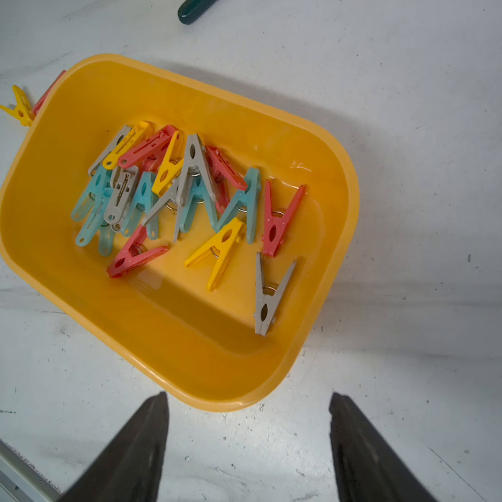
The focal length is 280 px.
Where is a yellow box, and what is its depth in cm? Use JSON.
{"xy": [182, 330], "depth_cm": 22.4}
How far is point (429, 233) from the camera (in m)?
0.197
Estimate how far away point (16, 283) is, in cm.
28.5
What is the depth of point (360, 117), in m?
0.223
